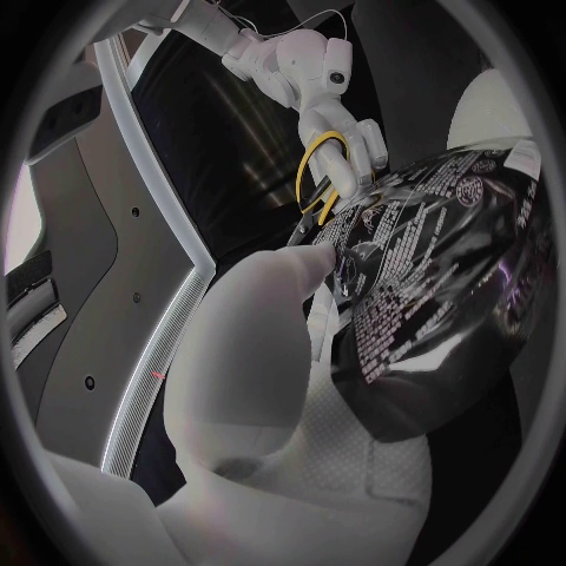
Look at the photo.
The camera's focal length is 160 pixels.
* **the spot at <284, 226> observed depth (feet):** 4.4
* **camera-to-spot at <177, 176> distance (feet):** 3.6
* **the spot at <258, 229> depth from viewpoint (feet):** 4.5
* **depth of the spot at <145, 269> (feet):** 3.3
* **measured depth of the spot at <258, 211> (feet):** 4.2
